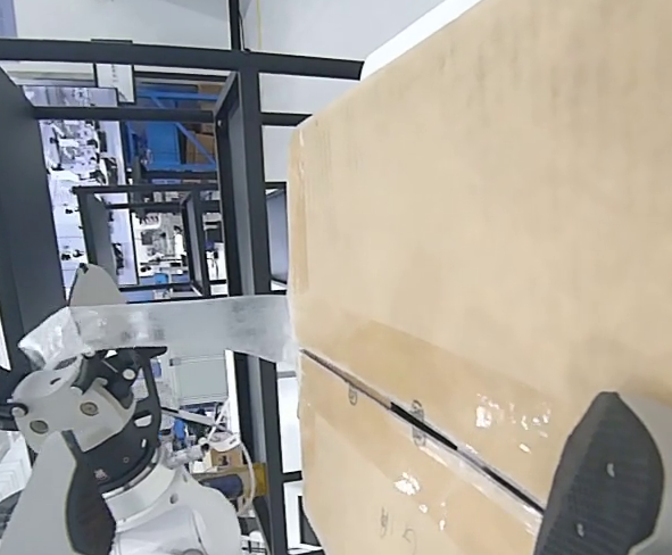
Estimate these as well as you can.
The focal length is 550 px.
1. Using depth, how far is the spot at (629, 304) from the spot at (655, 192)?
0.020 meters
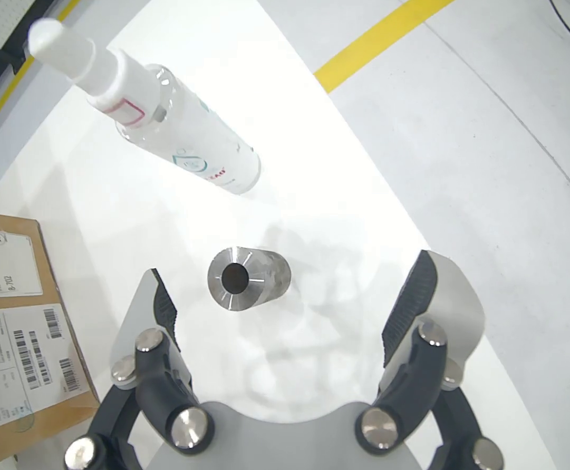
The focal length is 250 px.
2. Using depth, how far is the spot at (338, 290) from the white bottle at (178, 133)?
0.136 meters
